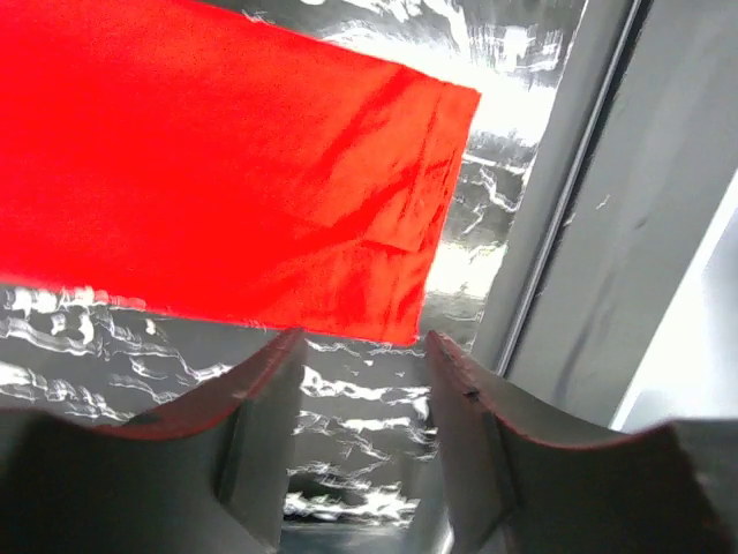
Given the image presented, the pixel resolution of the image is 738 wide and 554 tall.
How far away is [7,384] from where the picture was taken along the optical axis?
35.5 cm

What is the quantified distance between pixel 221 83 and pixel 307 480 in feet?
1.124

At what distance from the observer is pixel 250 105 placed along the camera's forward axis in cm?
29.2

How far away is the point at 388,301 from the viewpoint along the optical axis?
0.352 m

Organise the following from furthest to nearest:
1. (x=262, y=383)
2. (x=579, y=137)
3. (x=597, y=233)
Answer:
(x=597, y=233)
(x=579, y=137)
(x=262, y=383)

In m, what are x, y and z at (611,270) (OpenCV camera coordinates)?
(0.196, -0.009, 0.363)

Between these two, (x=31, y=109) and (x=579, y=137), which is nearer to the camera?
(x=31, y=109)

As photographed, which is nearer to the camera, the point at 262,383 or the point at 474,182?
the point at 262,383

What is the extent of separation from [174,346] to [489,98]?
30.1 cm

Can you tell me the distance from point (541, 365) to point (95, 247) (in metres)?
0.365

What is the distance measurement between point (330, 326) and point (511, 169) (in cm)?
18.0

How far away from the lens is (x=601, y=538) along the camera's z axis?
4.6 cm

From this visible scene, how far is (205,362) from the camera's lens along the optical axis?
0.364 meters

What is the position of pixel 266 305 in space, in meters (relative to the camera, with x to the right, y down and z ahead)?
(-0.078, 0.018, 0.339)

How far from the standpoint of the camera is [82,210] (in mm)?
301

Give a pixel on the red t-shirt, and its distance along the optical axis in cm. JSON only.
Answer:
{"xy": [232, 173], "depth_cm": 30.4}

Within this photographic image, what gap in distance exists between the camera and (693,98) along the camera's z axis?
0.317m

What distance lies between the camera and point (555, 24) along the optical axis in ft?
0.968
